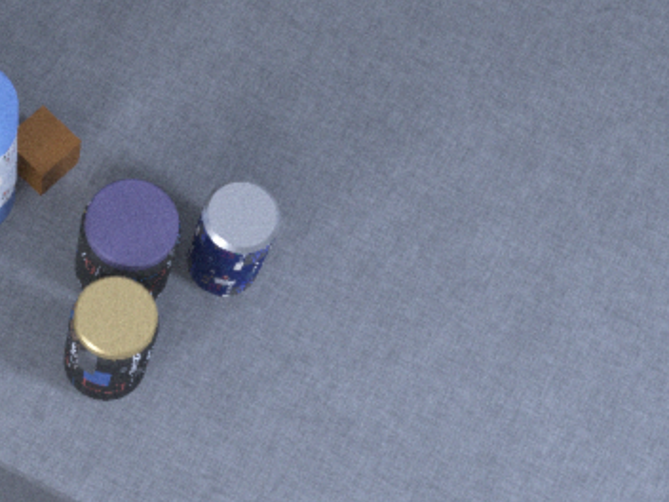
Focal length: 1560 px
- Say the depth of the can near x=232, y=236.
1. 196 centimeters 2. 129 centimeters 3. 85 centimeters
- 2
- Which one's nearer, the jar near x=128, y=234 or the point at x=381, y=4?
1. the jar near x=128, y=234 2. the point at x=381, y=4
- 1
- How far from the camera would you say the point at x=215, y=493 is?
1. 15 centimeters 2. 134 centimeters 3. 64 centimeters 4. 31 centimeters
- 2
